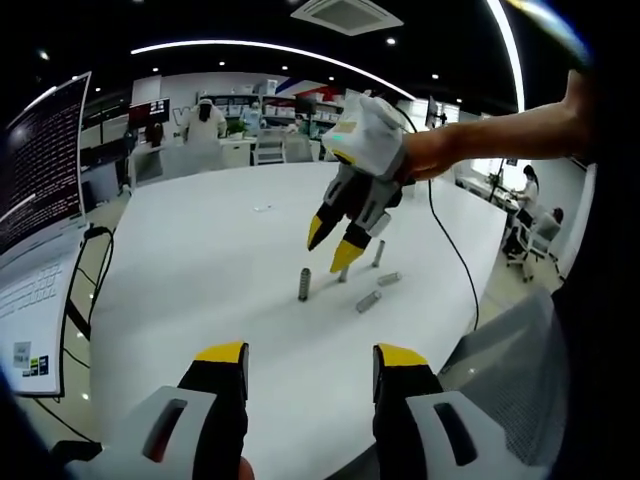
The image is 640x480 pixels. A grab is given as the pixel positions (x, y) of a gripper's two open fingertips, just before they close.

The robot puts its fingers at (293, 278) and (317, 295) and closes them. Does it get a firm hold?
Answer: Yes

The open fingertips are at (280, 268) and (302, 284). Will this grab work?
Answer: No

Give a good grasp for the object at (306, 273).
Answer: [[285, 285], [324, 287]]

